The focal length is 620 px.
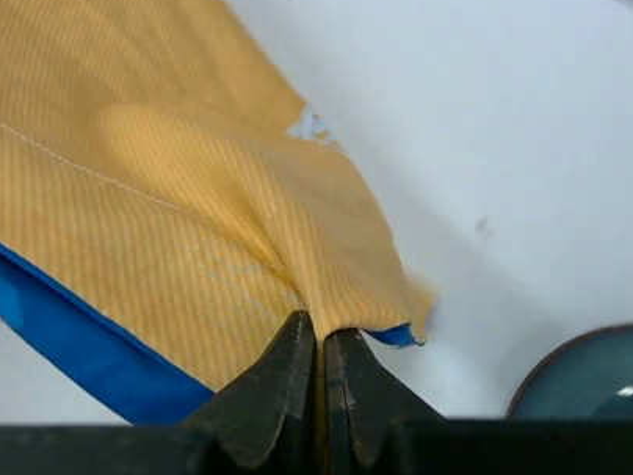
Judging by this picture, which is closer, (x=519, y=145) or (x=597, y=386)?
(x=597, y=386)

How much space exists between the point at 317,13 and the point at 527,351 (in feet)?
1.22

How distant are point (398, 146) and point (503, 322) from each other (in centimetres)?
17.4

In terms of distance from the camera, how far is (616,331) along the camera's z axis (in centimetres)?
44.4

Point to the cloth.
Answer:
[90, 68]

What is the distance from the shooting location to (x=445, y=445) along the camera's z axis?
40 mm

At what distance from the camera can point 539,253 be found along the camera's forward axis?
48.8 centimetres

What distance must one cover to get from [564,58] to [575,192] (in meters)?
0.14

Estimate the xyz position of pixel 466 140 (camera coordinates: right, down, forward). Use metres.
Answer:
(0.130, -0.084, 0.534)

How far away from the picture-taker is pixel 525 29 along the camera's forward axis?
57.3cm

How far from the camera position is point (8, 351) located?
501mm

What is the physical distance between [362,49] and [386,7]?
5.6 cm

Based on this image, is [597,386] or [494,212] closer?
[597,386]

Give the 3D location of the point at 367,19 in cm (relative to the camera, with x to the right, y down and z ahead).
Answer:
(4.9, -21.0, 59.4)

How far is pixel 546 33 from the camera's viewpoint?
569 mm

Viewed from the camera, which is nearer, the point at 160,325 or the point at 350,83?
the point at 160,325

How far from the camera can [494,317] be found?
472mm

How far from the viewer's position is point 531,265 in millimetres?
484
